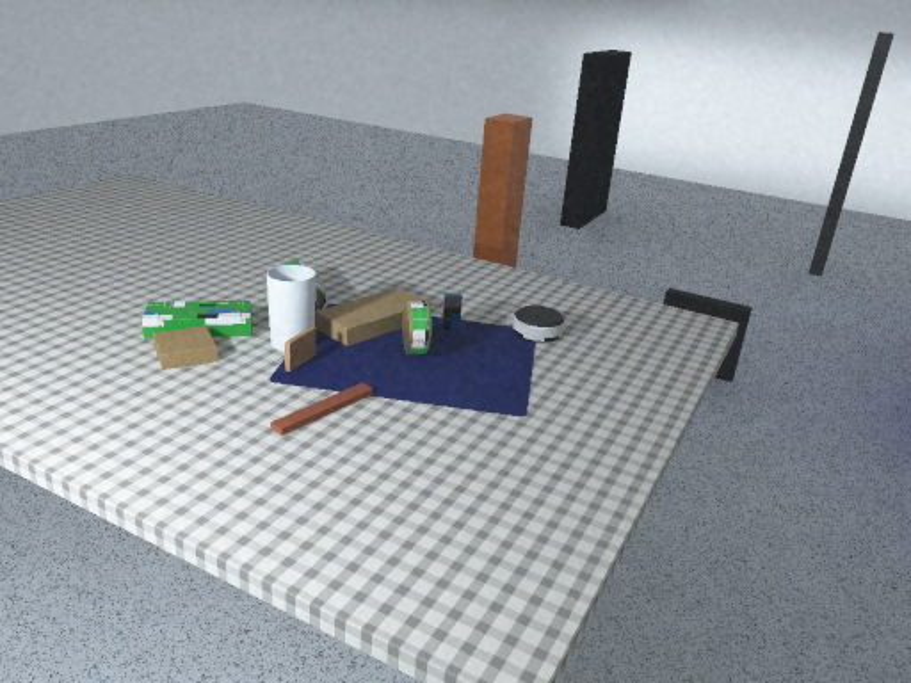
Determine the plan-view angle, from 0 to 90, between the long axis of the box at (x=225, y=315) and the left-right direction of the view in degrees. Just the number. 13
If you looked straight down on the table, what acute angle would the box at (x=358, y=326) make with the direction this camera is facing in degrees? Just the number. 42
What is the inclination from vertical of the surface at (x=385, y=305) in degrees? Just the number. 89
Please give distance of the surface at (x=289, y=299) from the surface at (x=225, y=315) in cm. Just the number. 13.3
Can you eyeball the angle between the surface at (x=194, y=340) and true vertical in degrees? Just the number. 89
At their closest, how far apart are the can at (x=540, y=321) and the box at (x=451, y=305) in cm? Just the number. 9.1
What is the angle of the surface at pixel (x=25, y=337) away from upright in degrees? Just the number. 90
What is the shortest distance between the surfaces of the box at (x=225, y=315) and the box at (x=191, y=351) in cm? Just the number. 1.0
